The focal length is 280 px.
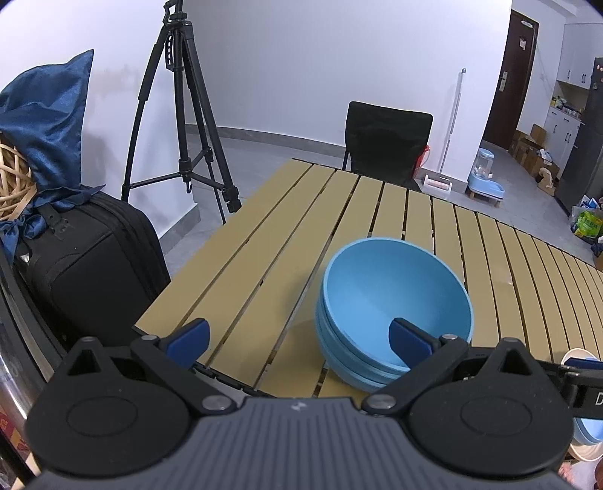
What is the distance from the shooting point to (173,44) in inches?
19.07

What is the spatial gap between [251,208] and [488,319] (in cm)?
43.9

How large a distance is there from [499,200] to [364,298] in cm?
191.9

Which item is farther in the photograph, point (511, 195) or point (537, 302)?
point (511, 195)

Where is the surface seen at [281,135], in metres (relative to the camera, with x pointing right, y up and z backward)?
(-0.138, 0.870, -1.958)

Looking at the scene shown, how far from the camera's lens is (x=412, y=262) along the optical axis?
0.294 metres

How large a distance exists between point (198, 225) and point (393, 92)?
4.556 ft

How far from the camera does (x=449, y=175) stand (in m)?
1.682

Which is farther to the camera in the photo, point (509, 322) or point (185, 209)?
point (185, 209)

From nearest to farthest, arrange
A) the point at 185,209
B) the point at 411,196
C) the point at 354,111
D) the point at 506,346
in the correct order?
the point at 506,346 → the point at 411,196 → the point at 354,111 → the point at 185,209

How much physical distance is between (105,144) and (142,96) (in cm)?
23.7

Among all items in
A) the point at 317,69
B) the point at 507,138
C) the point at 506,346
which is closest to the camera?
the point at 506,346

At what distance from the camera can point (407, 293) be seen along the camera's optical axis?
0.990 feet

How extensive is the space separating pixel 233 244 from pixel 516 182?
2956 millimetres

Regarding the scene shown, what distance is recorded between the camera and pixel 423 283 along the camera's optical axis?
0.954ft

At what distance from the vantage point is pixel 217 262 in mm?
395

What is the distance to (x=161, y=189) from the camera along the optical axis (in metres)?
0.957

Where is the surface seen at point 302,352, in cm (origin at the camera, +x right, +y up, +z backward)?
(0.3, -11.0, -30.2)

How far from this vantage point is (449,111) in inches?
55.88

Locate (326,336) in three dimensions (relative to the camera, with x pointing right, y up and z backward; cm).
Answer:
(2.2, -6.8, -22.4)

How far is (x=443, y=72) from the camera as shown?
127.8cm

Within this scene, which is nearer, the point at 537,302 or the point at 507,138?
the point at 537,302

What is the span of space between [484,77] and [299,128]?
1.330m
